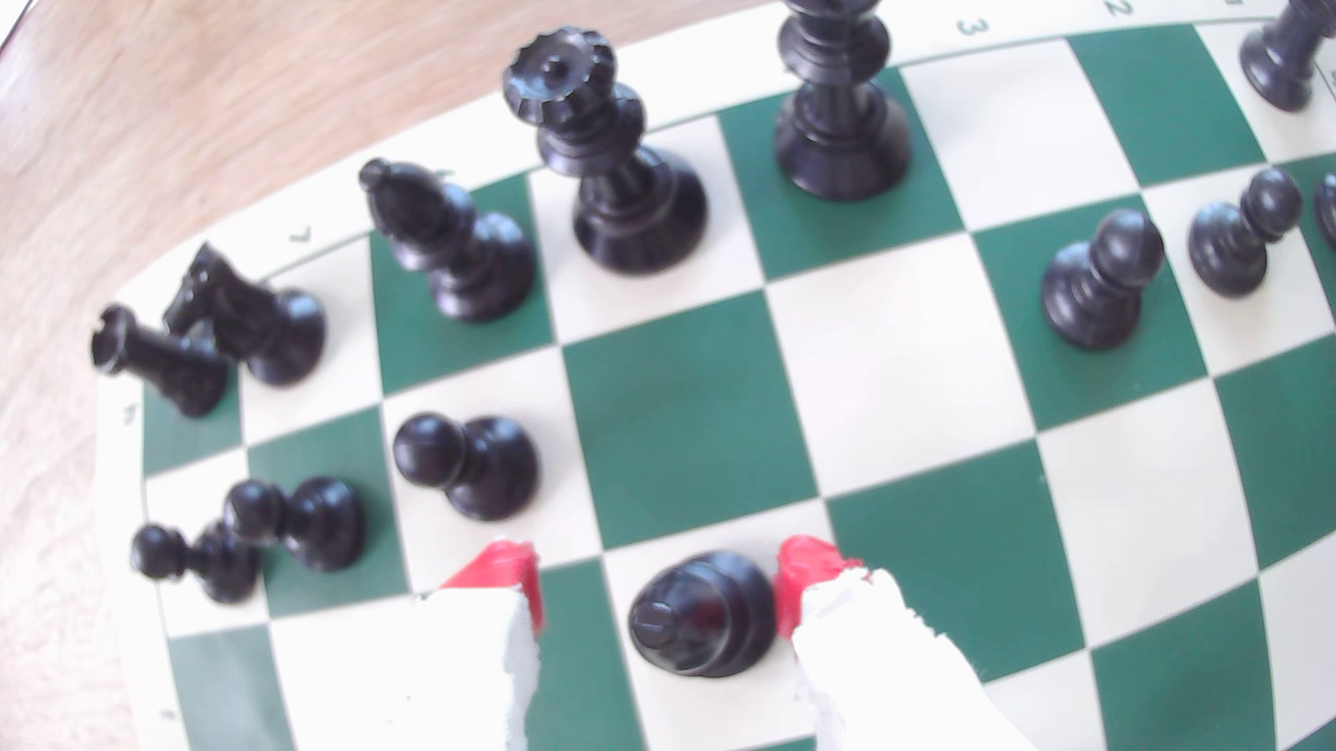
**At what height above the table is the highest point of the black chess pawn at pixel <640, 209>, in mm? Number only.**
53

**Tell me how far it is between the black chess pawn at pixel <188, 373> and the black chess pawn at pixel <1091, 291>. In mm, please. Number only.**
176

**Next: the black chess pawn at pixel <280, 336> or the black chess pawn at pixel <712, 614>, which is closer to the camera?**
black chess pawn at pixel <712, 614>

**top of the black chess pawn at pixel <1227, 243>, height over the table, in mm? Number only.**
31

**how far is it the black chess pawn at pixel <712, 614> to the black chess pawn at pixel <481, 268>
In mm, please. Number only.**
76

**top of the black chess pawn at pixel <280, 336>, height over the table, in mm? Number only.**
37

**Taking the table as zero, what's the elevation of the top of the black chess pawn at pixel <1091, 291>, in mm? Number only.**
32

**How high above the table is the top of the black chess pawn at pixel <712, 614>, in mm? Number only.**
39

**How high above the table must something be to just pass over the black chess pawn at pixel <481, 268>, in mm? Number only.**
43

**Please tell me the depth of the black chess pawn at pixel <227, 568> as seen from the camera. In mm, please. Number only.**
145

